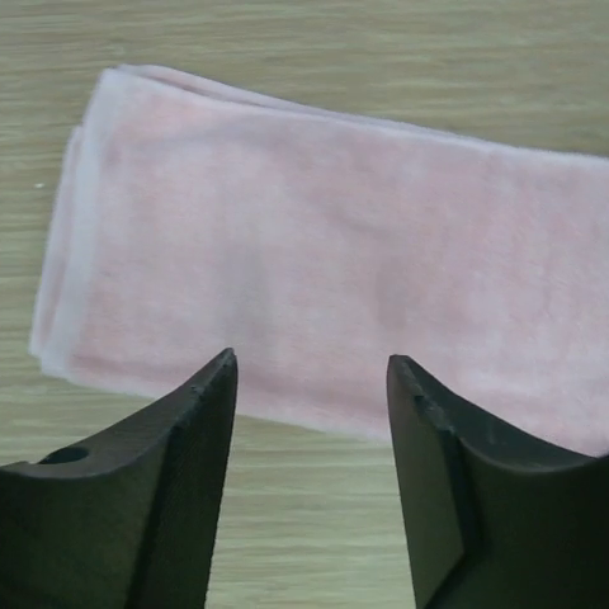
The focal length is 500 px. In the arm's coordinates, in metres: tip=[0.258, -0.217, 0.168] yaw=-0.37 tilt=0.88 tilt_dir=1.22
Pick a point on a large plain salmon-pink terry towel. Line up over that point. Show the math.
Large plain salmon-pink terry towel: pixel (319, 241)
Spot straight below the gripper: (326, 338)
Gap right in the image ≈ -0.003 m
Gap up in the image ≈ 0.059 m
Image right, in the arm's axes = (cos(yaw), sin(yaw)) = (cos(-0.37), sin(-0.37)) = (0.932, -0.362)
Image up, in the arm's axes = (-sin(yaw), cos(yaw)) = (0.362, 0.932)
Move = gap right * image right + gap up * image up = -0.003 * (0.932, -0.362) + 0.059 * (0.362, 0.932) = (0.019, 0.056) m
New position = tip + move = (0.258, -0.217) + (0.019, 0.056) = (0.277, -0.161) m
Length of the move = sqrt(0.019^2 + 0.056^2) = 0.059 m
Already lined up (within 0.02 m)? 0.059 >= 0.02, so no
